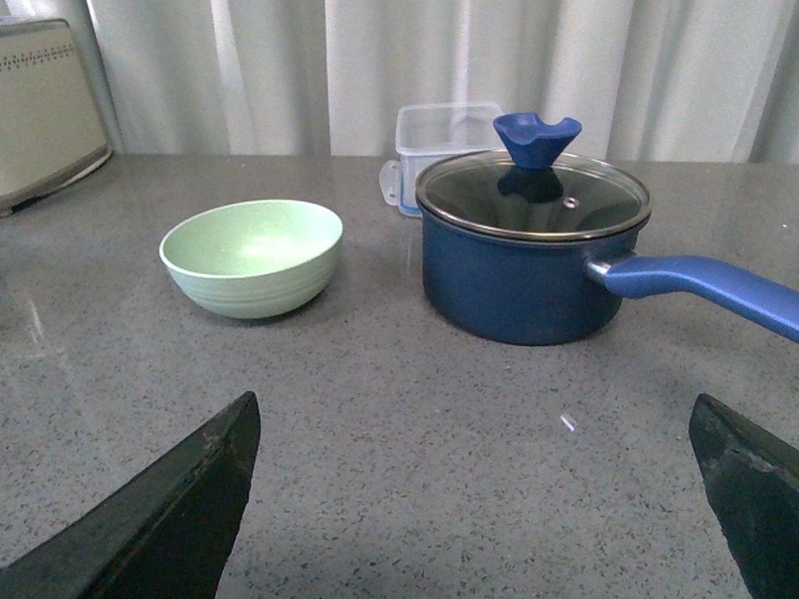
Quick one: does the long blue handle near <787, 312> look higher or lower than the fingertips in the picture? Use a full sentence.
In the picture, the long blue handle near <787, 312> appears higher than the fingertips.
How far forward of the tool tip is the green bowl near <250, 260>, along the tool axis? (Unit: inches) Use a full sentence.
The fingertips would draw level with the green bowl near <250, 260> after a forward move of 12.9 in.
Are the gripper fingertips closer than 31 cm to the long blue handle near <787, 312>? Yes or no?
yes
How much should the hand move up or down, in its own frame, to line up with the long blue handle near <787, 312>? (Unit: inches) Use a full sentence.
The gripper's vertical error to the long blue handle near <787, 312>, expressed in its own frame, is 2.4 in down.
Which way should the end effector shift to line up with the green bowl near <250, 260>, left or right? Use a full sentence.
To grasp the green bowl near <250, 260>, the jaws have to slide left.
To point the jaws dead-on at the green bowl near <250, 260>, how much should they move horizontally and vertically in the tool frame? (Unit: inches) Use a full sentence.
To center the green bowl near <250, 260> on the tool axis, the gripper moves 6.2 in left and 5.3 in down.
